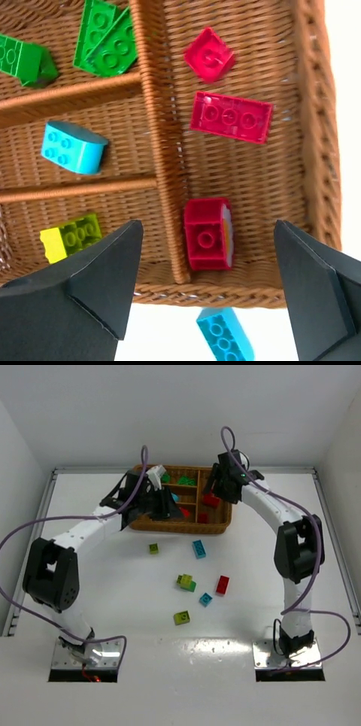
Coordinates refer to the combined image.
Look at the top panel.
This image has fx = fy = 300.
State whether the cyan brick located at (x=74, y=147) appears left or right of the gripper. left
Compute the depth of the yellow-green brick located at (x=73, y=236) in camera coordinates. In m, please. around 0.282 m
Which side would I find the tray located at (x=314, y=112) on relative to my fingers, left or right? right
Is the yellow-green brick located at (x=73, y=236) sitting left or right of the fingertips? left
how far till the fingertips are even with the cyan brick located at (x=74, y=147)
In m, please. around 0.124 m
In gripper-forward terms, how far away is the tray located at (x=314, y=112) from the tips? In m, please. around 0.080 m
